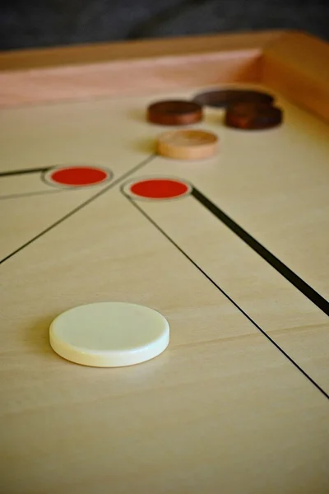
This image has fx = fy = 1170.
Judging by eye, the red carrom coin at 174,113 is 60.4 cm from the camera.
The span of the red circle marking at 159,188 along its longest direction is 2.6 cm.
In this photo, of the red circle marking at 159,188 and the cream colored coin at 109,334, the one closer to the camera is the cream colored coin.
